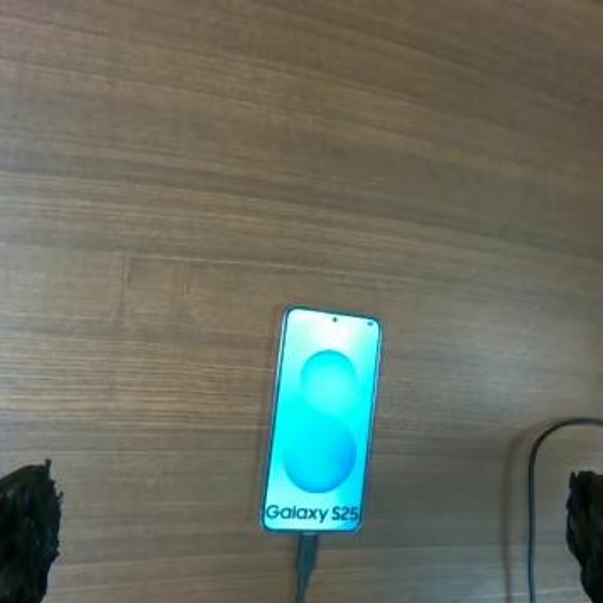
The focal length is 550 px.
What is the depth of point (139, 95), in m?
0.350
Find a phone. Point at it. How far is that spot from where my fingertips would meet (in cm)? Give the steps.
Where the fingertips would meet: at (318, 499), depth ~ 9.5 cm
Phone: at (331, 340), depth ~ 37.2 cm
Ahead = object depth - fingertip depth = 37.2 - 9.5 = 27.7 cm
Right of the fingertips ~ 0.6 cm
Down from the fingertips ~ -1.0 cm
Total distance = sqrt(ahead**2 + right**2 + down**2) = sqrt(27.7**2 + 0.6**2 + (-1.0)**2) = 27.7 cm
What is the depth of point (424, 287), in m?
0.409
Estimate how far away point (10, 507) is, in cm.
8.2
